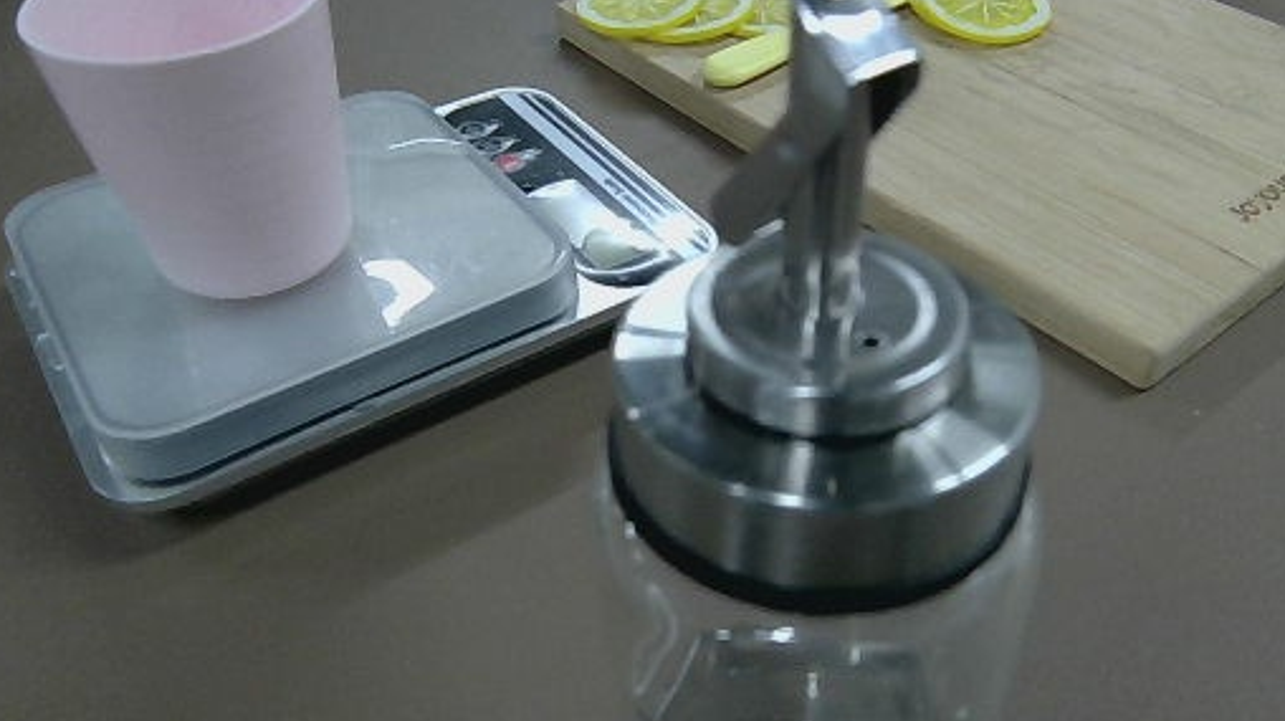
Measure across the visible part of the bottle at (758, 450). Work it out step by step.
Physical size ~ 4.8 cm
Edges: (608, 448), (1028, 454)
Size in the image = sqrt((1028 - 608)**2 + (454 - 448)**2) = 420 px
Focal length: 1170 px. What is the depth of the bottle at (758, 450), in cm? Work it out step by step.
Distance = focal length * physical size / size in the image = 1170 * 4.8 / 420 = 13.4 cm
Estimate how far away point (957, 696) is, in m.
0.149
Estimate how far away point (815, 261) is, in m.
0.128
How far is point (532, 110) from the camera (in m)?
0.464
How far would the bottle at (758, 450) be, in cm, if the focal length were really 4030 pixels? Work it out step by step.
Distance = focal length * physical size / size in the image = 4030 * 4.8 / 420 = 46.1 cm
